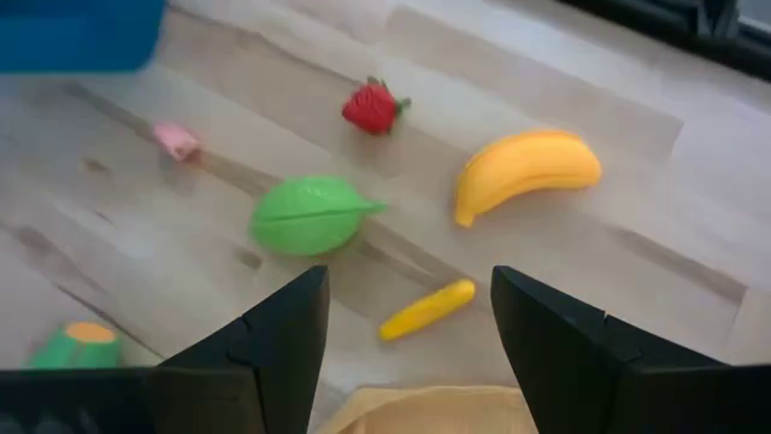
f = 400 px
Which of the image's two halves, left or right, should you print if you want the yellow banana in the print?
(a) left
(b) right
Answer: b
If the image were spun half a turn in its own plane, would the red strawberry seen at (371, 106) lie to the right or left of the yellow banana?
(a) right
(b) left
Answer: a
